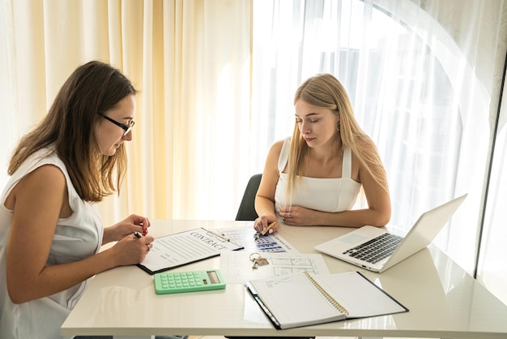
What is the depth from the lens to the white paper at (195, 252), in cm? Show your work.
Edges: (136, 265), (228, 239)
Real span across the line of sight ≈ 32.6 cm
Apparent span = sqrt((228 - 136)^2 + (265 - 239)^2) = 96 px
Focal length ≈ 450 px
Depth = focal length * real span / apparent span = 450 * 32.6 / 96 = 152.8 cm
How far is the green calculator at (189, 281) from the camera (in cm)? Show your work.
Edges: (154, 284), (223, 279)
Real span across the line of sight ≈ 19.6 cm
Apparent span = sqrt((223 - 154)^2 + (284 - 279)^2) = 69 px
Depth = focal length * real span / apparent span = 450 * 19.6 / 69 = 127.8 cm
